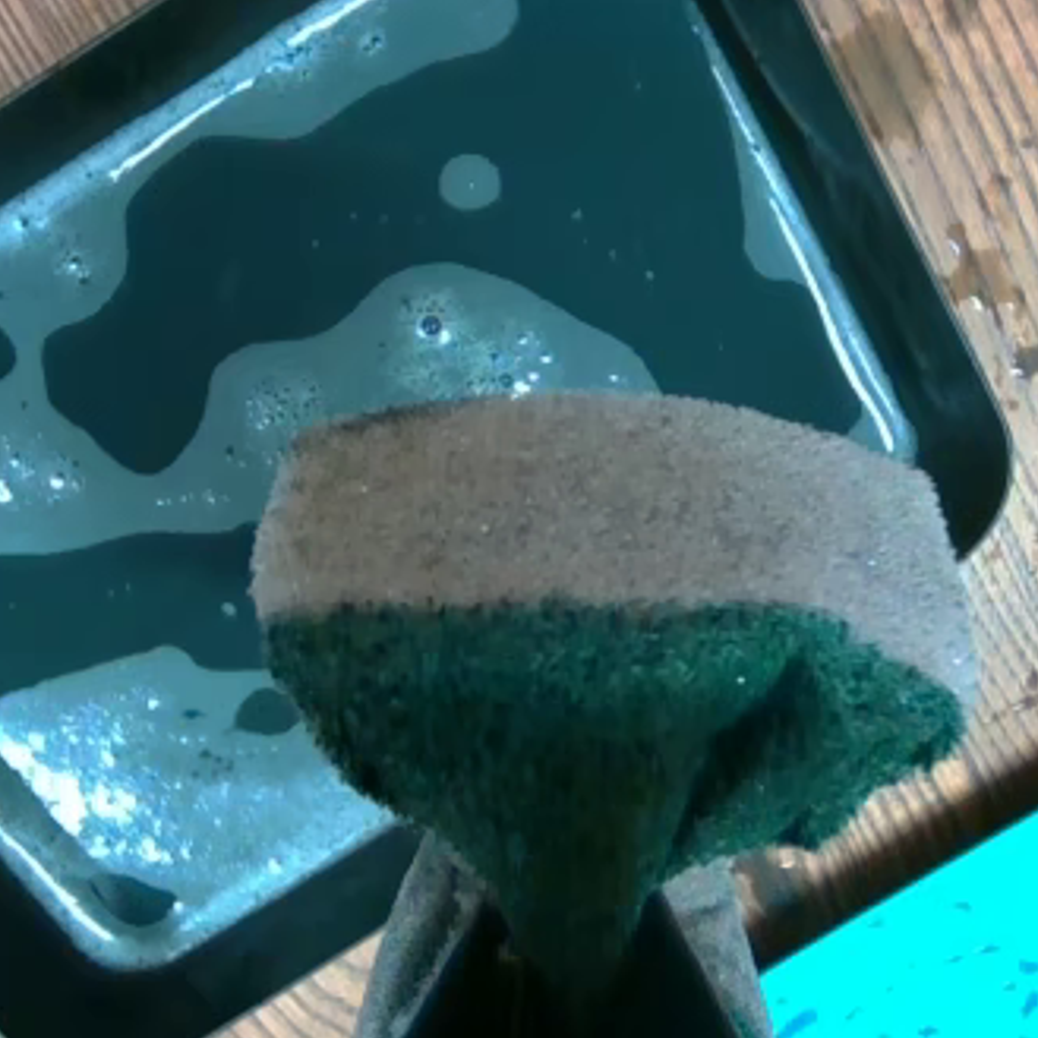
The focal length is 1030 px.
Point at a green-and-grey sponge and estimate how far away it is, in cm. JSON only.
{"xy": [610, 594], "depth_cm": 7.2}
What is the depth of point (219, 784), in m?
0.26
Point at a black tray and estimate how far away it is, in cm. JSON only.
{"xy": [105, 960], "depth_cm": 26.7}
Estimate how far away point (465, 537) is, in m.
0.07
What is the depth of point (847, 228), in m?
0.24
